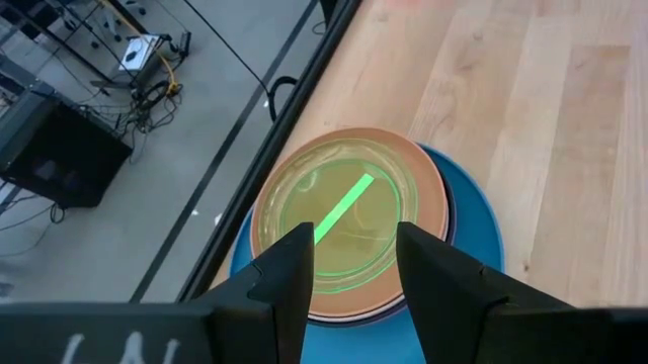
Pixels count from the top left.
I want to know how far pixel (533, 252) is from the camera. about 27.2 centimetres
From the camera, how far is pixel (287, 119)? about 44.9 centimetres
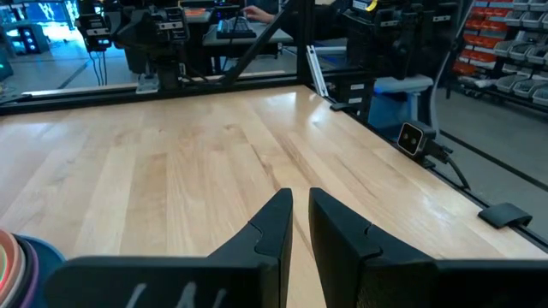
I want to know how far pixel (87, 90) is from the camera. about 69.6 centimetres
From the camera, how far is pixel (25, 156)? about 44.2 centimetres
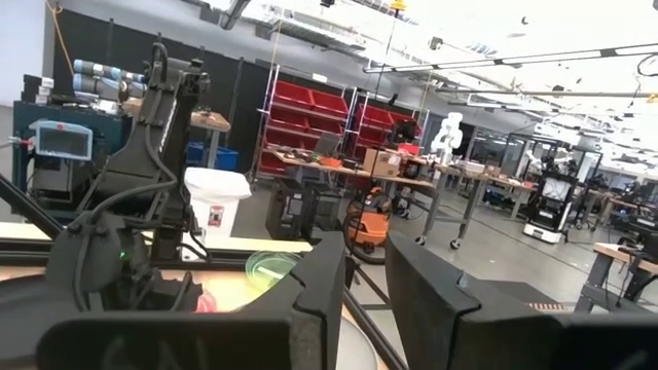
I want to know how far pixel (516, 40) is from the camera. about 434.4 centimetres
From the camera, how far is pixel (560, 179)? about 556.1 centimetres
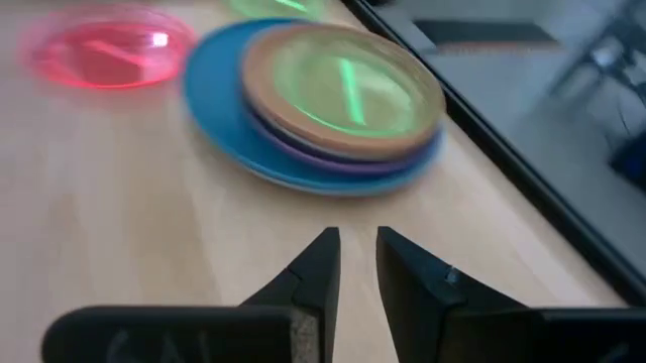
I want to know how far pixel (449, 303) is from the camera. about 5.9 centimetres
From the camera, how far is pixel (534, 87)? about 235.4 centimetres
